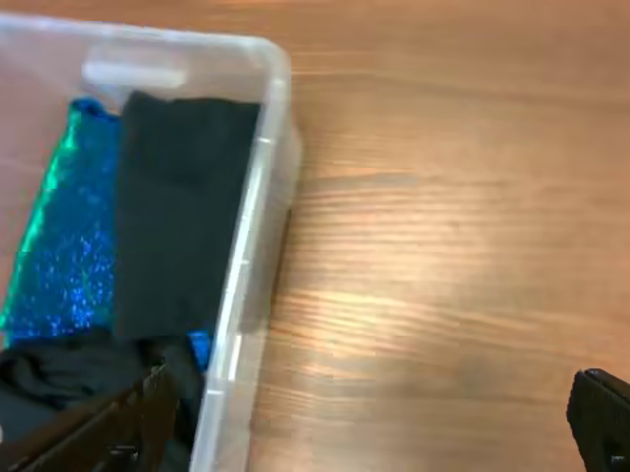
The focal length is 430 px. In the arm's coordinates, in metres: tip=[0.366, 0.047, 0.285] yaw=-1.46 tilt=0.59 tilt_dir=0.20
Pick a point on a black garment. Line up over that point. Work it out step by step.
Black garment: at (187, 137)
Where the gripper would land: (393, 325)
Gap right in the image: about -0.170 m
Gap up in the image: about 0.156 m
Image right, in the arm's axes = (cos(yaw), sin(yaw)) = (cos(-1.46), sin(-1.46)) = (0.111, -0.994)
Image up, in the arm's axes = (-sin(yaw), cos(yaw)) = (0.994, 0.111)
Move = gap right * image right + gap up * image up = -0.170 * (0.111, -0.994) + 0.156 * (0.994, 0.111) = (0.136, 0.186) m
New position = tip + move = (0.366, 0.047) + (0.136, 0.186) = (0.502, 0.233) m
Length of the move = sqrt(0.136^2 + 0.186^2) = 0.230 m
Already lined up (within 0.02 m)? 0.230 >= 0.02, so no
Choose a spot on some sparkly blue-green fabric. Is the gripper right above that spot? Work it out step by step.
Sparkly blue-green fabric: at (58, 299)
Where the gripper would land: (393, 325)
Gap right in the image: about -0.295 m
Gap up in the image: about 0.021 m
Image right, in the arm's axes = (cos(yaw), sin(yaw)) = (cos(-1.46), sin(-1.46)) = (0.111, -0.994)
Image up, in the arm's axes = (-sin(yaw), cos(yaw)) = (0.994, 0.111)
Move = gap right * image right + gap up * image up = -0.295 * (0.111, -0.994) + 0.021 * (0.994, 0.111) = (-0.012, 0.296) m
New position = tip + move = (0.366, 0.047) + (-0.012, 0.296) = (0.354, 0.343) m
Length of the move = sqrt((-0.012)^2 + 0.296^2) = 0.296 m
Lined up (within 0.02 m)? 0.296 >= 0.02, so no
